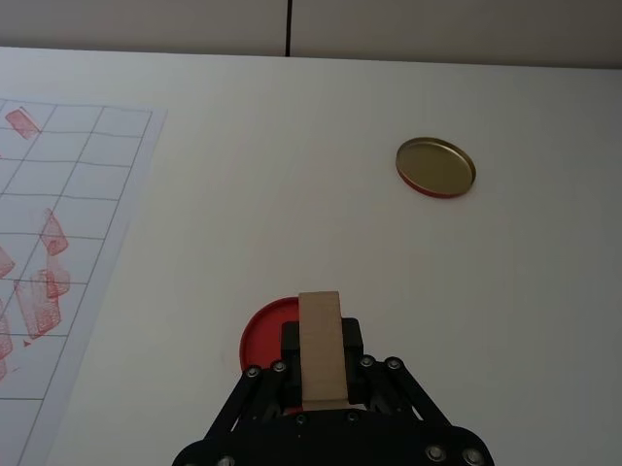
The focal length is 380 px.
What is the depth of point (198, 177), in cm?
29.4
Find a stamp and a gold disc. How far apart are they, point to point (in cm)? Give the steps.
Stamp: pixel (321, 345), depth ~ 16.7 cm
Gold disc: pixel (435, 167), depth ~ 32.4 cm
Difference in the image plane ~ 14.5 cm
Depth difference = 32.4 - 16.7 = 15.7 cm
Distance = sqrt(difference in the image plane**2 + depth difference**2) = sqrt(14.5**2 + 15.7**2) = 21.4 cm
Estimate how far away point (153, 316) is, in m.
0.241
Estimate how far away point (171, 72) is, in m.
0.356
